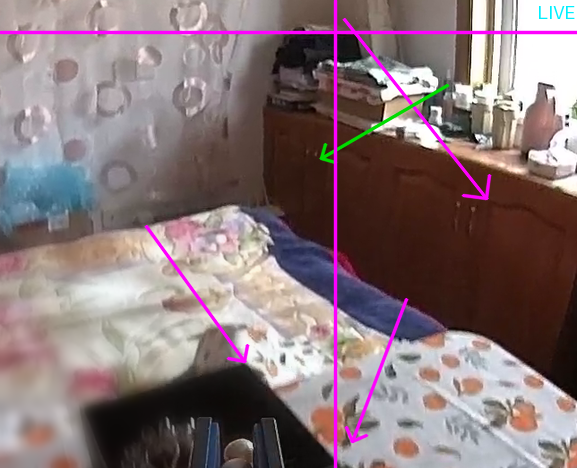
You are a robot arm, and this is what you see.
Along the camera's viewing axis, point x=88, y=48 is 6.3 feet out.
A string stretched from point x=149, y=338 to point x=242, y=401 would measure 2.3 feet.
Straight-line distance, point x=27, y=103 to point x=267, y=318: 4.5 feet.
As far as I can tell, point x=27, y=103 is 6.1 feet from the camera.
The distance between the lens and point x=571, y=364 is 4.8 feet.
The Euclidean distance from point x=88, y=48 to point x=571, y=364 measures 6.5 feet.
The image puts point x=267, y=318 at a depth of 3.7 feet.
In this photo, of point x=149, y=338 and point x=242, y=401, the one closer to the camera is point x=242, y=401.
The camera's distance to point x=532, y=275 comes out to 4.7 feet.
